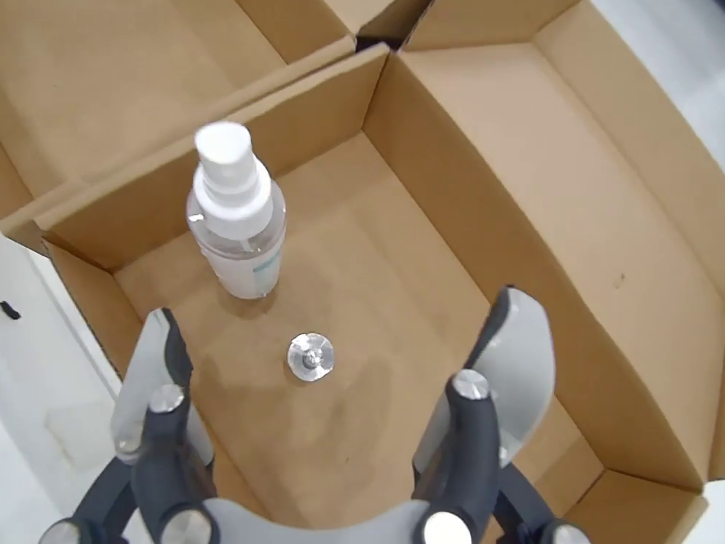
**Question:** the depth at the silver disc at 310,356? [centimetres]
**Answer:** Close to 21.8 cm.

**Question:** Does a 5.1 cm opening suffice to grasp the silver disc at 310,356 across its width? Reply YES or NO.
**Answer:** YES.

